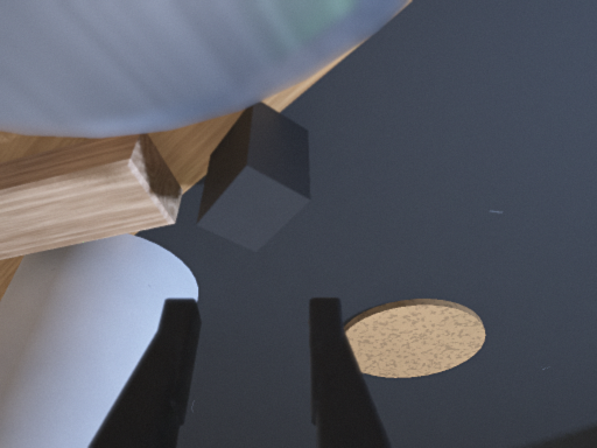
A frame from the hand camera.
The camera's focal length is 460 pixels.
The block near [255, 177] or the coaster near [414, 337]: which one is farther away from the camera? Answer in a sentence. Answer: I think the coaster.
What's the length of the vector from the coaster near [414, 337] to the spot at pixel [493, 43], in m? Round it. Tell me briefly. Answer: Close to 0.17 m.
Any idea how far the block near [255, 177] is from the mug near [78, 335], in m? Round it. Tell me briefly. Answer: Looks like 0.09 m.
